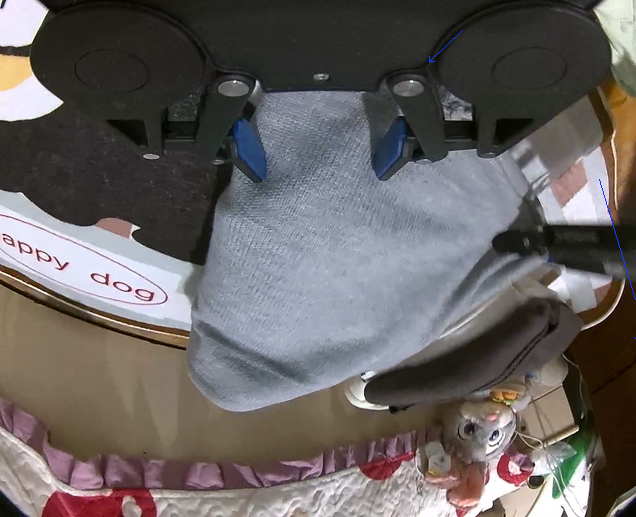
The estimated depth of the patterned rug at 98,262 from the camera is 244 millimeters.
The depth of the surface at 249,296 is 150 millimeters.
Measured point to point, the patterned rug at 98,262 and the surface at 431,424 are 787 millimeters apart.
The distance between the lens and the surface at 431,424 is 624 millimeters.
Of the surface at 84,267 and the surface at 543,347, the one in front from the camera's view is the surface at 84,267.
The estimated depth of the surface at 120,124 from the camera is 65 millimeters.
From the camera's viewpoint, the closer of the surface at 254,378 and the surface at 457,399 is the surface at 254,378.
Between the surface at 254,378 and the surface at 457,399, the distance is 704 millimeters.
